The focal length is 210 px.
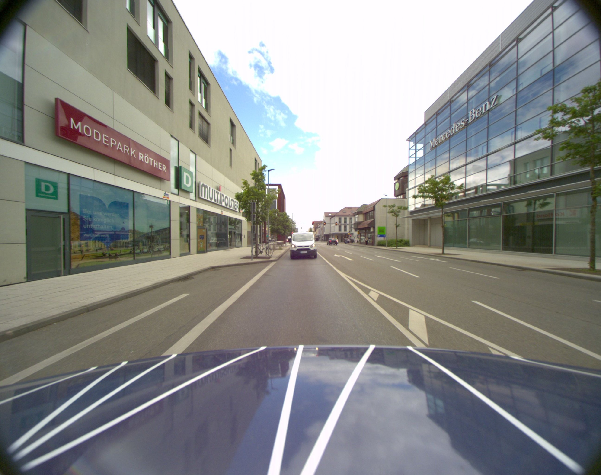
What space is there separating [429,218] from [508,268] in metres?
21.9

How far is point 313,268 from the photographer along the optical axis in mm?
10851

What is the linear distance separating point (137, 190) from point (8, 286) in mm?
5998

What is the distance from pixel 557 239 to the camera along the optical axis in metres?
13.8

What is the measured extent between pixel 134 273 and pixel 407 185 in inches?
1701

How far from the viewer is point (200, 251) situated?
55.5 ft

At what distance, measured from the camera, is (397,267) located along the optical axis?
11130 mm

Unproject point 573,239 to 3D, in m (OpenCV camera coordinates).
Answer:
(16.67, -0.05, 12.93)

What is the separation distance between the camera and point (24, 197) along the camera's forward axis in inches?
252

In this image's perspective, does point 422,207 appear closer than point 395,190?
Yes

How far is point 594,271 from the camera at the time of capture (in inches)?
360

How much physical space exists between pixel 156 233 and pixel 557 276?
19716 mm

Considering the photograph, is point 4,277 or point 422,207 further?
point 422,207

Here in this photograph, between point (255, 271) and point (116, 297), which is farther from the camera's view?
point (255, 271)

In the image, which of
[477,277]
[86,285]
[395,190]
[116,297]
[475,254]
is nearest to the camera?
[116,297]

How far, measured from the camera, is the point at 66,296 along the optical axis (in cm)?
572

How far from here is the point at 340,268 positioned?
10.4 metres

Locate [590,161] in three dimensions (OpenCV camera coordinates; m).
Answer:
(12.72, -3.44, 9.29)

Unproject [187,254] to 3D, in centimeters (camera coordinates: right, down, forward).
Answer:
(-823, 107, 1517)

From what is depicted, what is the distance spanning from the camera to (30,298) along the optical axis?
548 cm

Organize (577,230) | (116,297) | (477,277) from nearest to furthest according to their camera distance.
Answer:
(116,297)
(477,277)
(577,230)

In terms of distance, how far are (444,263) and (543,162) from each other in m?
12.6

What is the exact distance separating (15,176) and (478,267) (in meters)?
19.2
